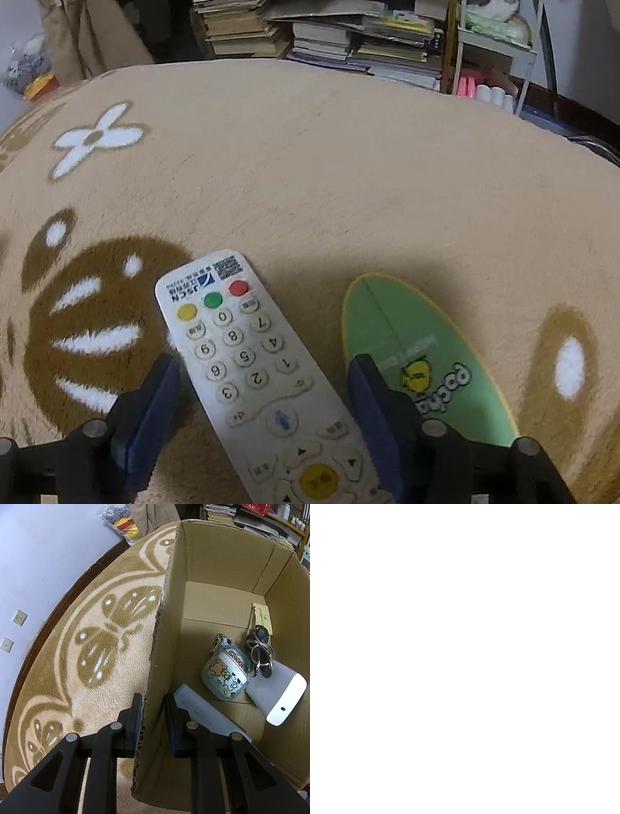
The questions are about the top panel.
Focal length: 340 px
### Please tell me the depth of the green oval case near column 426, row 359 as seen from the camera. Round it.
Roughly 12 cm from the viewpoint.

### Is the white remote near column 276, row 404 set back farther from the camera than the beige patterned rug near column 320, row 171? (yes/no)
no

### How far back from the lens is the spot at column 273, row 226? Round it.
The camera is 17 cm from the spot at column 273, row 226.

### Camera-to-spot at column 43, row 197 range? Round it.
That's 20 cm.

